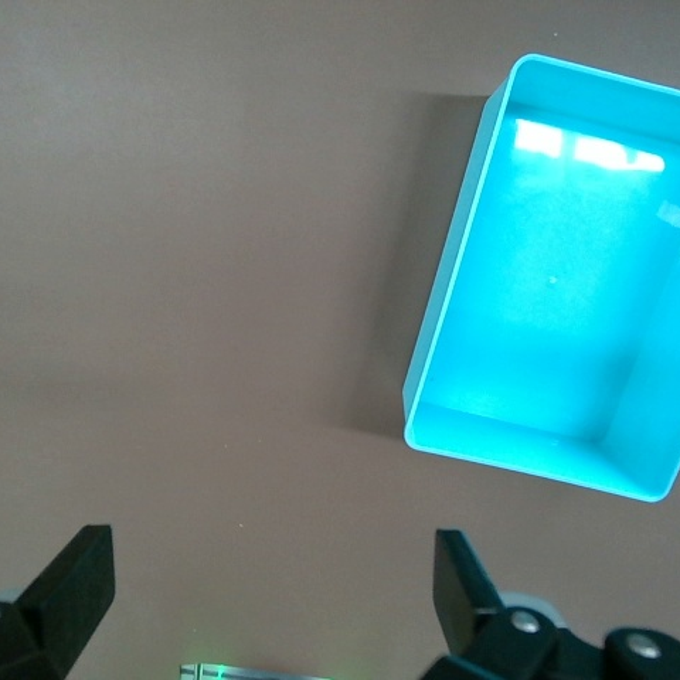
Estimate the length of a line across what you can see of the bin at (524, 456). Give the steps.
Physical size ≈ 31.8 cm
Opposite edges: (548, 477), (646, 84)
Size in pixels = √((646 - 548)² + (477 - 84)²) = 405 px
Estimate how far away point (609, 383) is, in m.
0.554
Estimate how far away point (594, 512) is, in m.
0.594
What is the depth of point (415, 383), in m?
0.452
